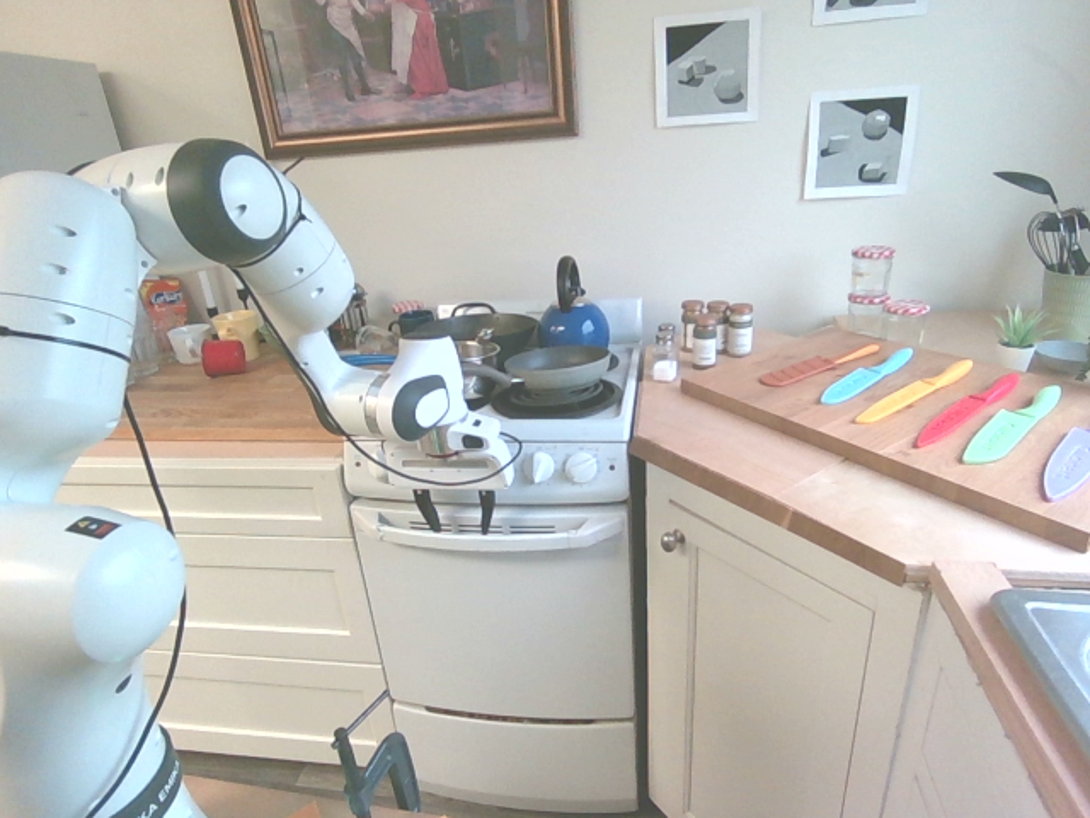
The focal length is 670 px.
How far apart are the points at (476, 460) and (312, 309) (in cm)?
38.6
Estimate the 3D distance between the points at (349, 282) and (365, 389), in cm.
19.9
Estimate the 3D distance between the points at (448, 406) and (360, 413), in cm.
12.2
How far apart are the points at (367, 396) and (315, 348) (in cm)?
9.0
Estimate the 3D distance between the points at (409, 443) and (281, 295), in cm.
38.3
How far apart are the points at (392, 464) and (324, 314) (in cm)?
37.9
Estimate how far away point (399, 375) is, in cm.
89.7
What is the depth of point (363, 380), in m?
0.909
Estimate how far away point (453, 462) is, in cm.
103.7
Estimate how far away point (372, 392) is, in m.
0.891
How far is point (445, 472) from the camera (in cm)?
104.6
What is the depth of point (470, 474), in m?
1.037
